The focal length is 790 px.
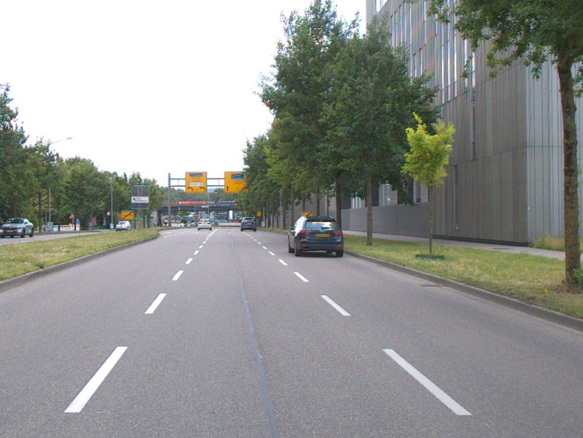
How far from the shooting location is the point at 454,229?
4600 centimetres

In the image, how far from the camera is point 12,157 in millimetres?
61544

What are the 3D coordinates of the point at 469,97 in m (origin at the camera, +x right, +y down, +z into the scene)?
(9.48, -6.14, 42.84)

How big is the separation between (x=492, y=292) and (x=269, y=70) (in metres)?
29.1

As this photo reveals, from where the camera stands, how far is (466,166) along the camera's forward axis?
43.6 meters

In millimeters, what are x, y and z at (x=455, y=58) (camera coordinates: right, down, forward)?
(9250, -8652, 45480)

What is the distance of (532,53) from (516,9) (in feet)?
5.53

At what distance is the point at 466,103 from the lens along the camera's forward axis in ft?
142

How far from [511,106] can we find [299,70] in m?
11.1

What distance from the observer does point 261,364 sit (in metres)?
8.05

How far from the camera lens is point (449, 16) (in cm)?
1529

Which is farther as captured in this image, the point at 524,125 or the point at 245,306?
the point at 524,125

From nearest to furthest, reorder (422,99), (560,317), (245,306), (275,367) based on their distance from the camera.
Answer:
(275,367), (560,317), (245,306), (422,99)

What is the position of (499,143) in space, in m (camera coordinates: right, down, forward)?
(9.90, -3.44, 38.37)

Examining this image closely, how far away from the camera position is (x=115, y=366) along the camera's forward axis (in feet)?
25.7

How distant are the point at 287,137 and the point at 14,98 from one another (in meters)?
30.4

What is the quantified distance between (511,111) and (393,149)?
627 centimetres

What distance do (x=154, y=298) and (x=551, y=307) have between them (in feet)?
21.4

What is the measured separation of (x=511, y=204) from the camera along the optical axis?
121 ft

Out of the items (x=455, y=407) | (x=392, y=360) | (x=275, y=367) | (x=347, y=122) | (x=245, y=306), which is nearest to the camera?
(x=455, y=407)

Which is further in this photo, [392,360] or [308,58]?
[308,58]

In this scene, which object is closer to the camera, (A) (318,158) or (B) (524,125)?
(B) (524,125)

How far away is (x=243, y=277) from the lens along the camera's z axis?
61.5 feet
